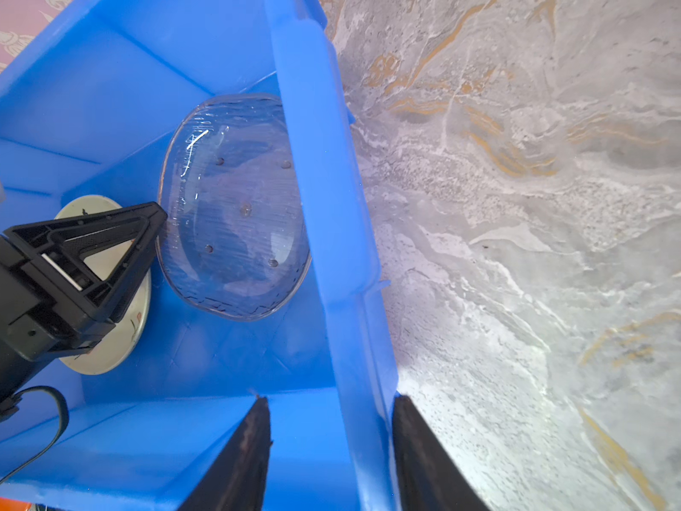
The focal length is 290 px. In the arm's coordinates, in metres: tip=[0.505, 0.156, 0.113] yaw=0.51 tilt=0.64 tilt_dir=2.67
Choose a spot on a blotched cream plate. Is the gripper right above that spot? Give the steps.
Blotched cream plate: pixel (116, 346)
Spot straight below the gripper: (387, 343)
Offset right in the image ≈ -0.246 m
Offset up in the image ≈ -0.024 m
Image right, in the arm's axes = (cos(yaw), sin(yaw)) = (cos(0.51), sin(0.51)) = (0.873, 0.488)
Image up, in the arm's axes = (-sin(yaw), cos(yaw)) = (-0.488, 0.873)
Move = offset right · image right + offset up · image up = -0.246 · (0.873, 0.488) + (-0.024) · (-0.488, 0.873) = (-0.203, -0.141) m
New position = tip + move = (0.505, 0.156) + (-0.203, -0.141) = (0.302, 0.015) m
Distance to move = √((-0.203)² + (-0.141)²) = 0.247 m
Lined up (within 0.02 m)? 0.247 ≥ 0.02, so no
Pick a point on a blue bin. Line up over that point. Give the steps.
Blue bin: pixel (76, 118)
Spot straight below the gripper: (387, 343)
Offset right in the image ≈ -0.214 m
Offset up in the image ≈ 0.146 m
Image right, in the arm's axes = (cos(yaw), sin(yaw)) = (cos(0.51), sin(0.51)) = (0.873, 0.488)
Image up, in the arm's axes = (-sin(yaw), cos(yaw)) = (-0.488, 0.873)
Move = offset right · image right + offset up · image up = -0.214 · (0.873, 0.488) + 0.146 · (-0.488, 0.873) = (-0.258, 0.023) m
New position = tip + move = (0.505, 0.156) + (-0.258, 0.023) = (0.247, 0.179) m
Distance to move = √((-0.258)² + 0.023²) = 0.259 m
Already lined up (within 0.02 m)? 0.259 ≥ 0.02, so no
